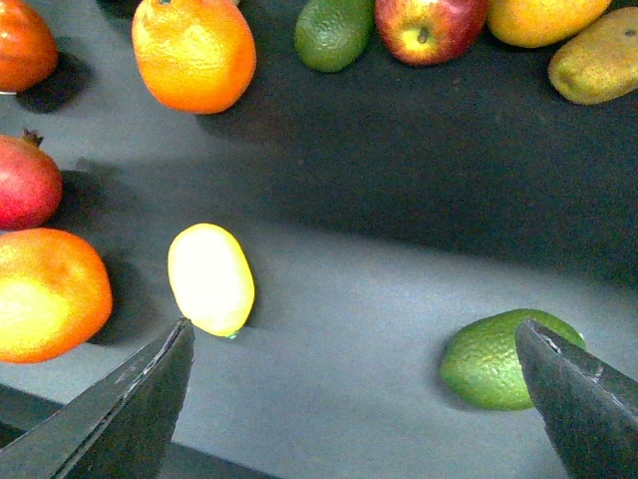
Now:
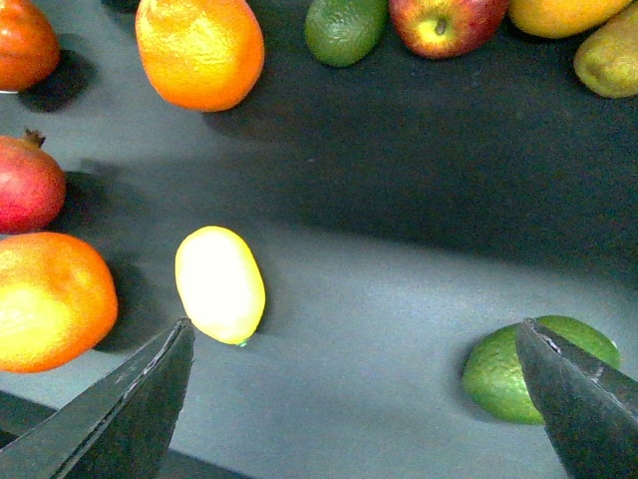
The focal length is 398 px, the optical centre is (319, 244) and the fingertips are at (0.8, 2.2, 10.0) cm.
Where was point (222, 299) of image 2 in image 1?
[212, 293]
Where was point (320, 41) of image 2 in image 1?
[309, 48]
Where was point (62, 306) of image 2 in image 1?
[58, 299]
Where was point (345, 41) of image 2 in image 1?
[332, 48]
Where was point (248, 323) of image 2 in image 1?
[238, 317]
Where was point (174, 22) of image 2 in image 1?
[169, 28]
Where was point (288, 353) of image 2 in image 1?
[276, 346]
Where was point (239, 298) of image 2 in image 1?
[230, 293]
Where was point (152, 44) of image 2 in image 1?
[147, 49]
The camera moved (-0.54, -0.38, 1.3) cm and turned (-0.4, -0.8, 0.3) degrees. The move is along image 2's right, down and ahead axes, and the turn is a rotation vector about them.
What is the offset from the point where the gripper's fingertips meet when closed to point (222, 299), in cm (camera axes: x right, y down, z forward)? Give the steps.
Same point in image 1: (212, 293)
Lens distortion: small
With the camera's turn undone = (212, 293) rotated by (0.4, 0.8, -0.3) degrees = (218, 291)
Shift in y = 291 - 299 = -8 px, too small to triangulate
Depth by eye ~ 24.5 cm
Right of the camera = (x - centre x) * depth / focal length = (222 - 319) * 24.5 / 398 = -6.0 cm
Down from the camera = (y - centre y) * depth / focal length = (299 - 244) * 24.5 / 398 = 3.4 cm
From the fingertips = (right, down, depth) - fingertips = (-6.0, 3.4, 24.5) - (0.8, 2.2, 10.0) = (-6.8, 1.2, 14.5) cm
Between the fingers? no
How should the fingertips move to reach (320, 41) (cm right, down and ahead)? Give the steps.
Same point in image 1: (309, 48)
Lens distortion: small
With the camera's turn undone = (309, 48) rotated by (0.4, 0.8, -0.3) degrees = (313, 45)
Shift in x = 313 - 320 = -7 px, too small to triangulate
Depth by eye ~ 29.3 cm
Right of the camera ~ 0.1 cm
Down from the camera ~ -15.1 cm
From the fingertips = (right, down, depth) - fingertips = (0.1, -15.1, 29.3) - (0.8, 2.2, 10.0) = (-0.7, -17.3, 19.3) cm
Between the fingers? no
